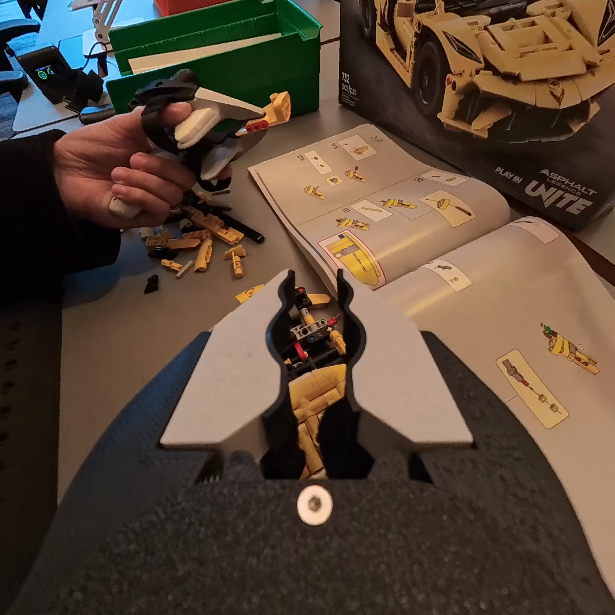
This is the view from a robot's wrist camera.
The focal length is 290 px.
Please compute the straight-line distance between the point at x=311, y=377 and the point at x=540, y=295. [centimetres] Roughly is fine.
I'd say 20cm.

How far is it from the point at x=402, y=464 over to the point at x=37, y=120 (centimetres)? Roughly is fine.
82cm

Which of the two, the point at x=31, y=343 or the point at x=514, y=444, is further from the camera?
The point at x=31, y=343.

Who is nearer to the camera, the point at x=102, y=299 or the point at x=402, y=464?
Looks like the point at x=402, y=464.

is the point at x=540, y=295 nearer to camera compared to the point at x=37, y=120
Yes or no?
yes

